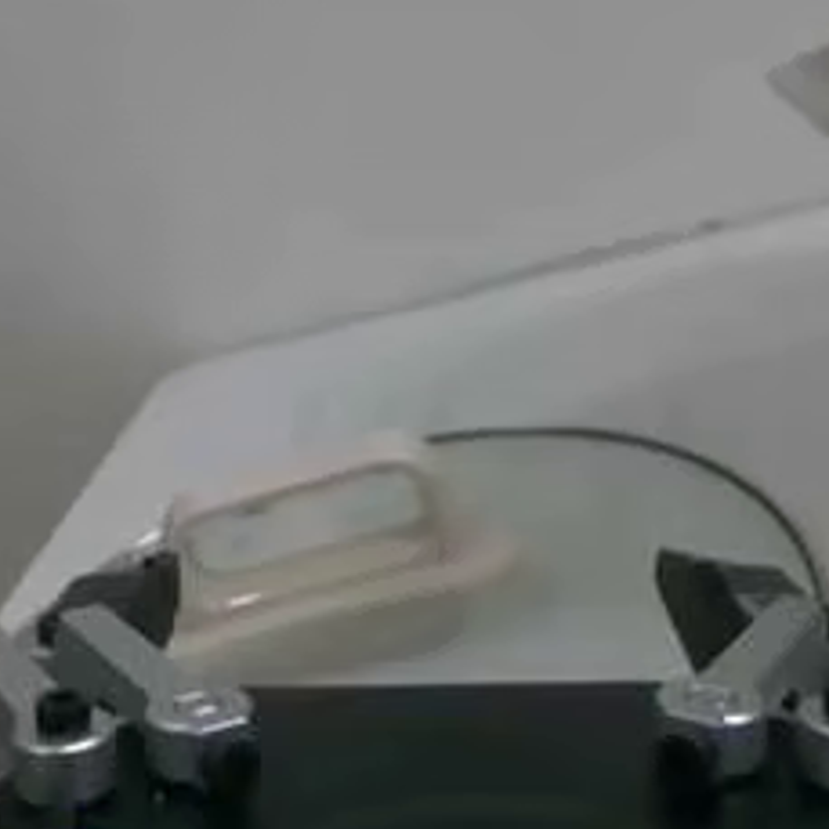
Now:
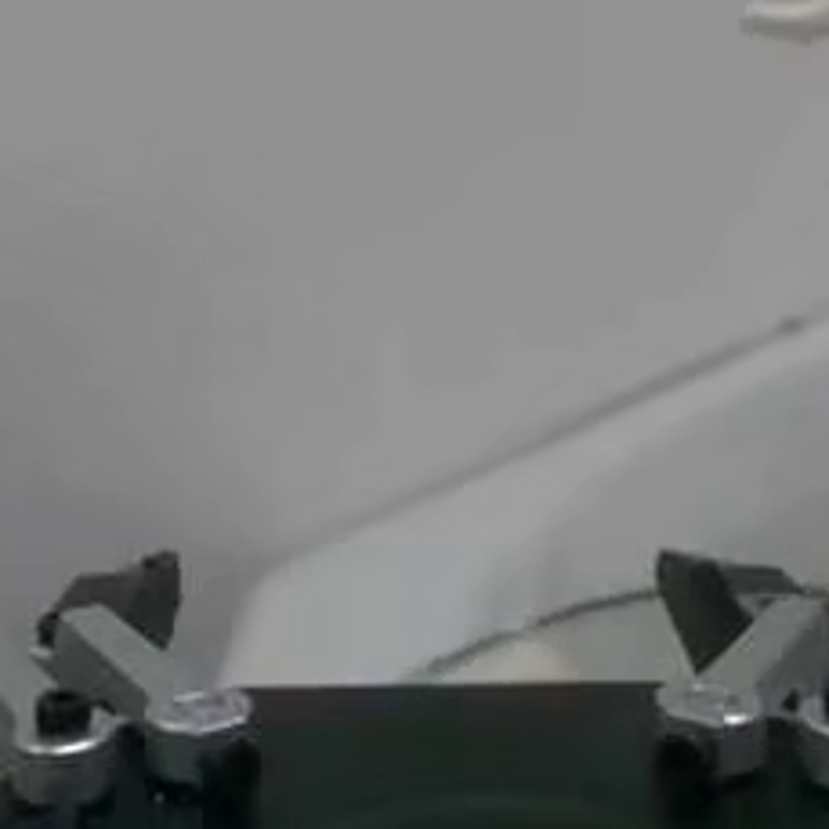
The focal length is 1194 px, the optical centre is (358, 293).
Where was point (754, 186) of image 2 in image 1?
[704, 89]
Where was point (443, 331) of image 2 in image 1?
[380, 174]
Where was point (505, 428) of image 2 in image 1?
[422, 280]
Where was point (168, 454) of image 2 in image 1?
[93, 246]
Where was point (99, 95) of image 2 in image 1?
out of view
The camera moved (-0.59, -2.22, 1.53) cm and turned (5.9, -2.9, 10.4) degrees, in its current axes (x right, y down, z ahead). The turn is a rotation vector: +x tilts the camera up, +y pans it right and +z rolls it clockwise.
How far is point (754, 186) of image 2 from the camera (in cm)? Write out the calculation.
Same point in image 1: (704, 89)
Lens distortion: small
Without the rotation = (704, 89) rotated by (-5.9, 2.9, -10.4) degrees = (733, 147)
Shift in y = 147 - 186 = -39 px
Pixels from centre = 147 - 293 = -146 px
Depth = (focal length × move down - pixels from centre × move ahead) / shift = (1194 × (-2.22) - (-146) × 1.53) / (-39) = (-2650.68 - (-223.38)) / (-39) = -2427.3 / (-39) = 62.2 cm
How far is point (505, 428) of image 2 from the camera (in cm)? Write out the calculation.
Same point in image 1: (422, 280)
Lens distortion: small
Without the rotation = (422, 280) rotated by (-5.9, 2.9, -10.4) degrees = (491, 386)
Shift in y = 386 - 428 = -42 px
Pixels from centre = 386 - 293 = 93 px
Depth = (focal length × move down - pixels from centre × move ahead) / shift = (1194 × (-2.22) - 93 × 1.53) / (-42) = (-2650.68 - 142.29) / (-42) = -2792.97 / (-42) = 66.5 cm
